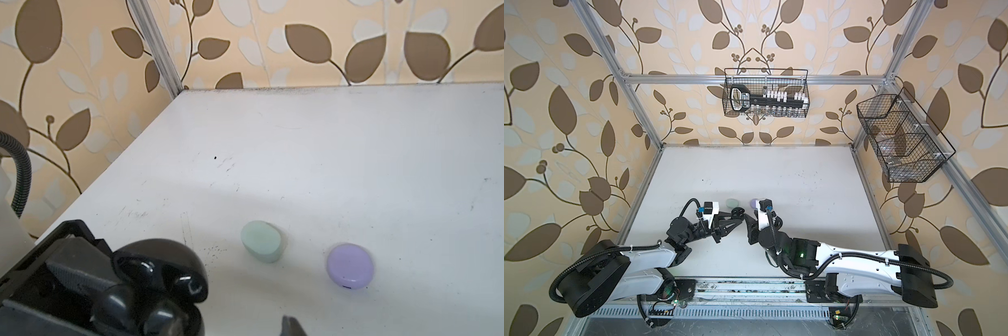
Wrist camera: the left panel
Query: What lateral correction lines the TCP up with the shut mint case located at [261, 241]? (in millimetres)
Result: right: 44 millimetres
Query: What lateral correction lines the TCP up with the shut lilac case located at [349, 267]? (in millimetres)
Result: right: 137 millimetres
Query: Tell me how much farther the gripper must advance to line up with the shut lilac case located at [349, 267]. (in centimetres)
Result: about 16.9 centimetres
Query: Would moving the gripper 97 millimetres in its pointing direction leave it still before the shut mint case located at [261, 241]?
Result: yes
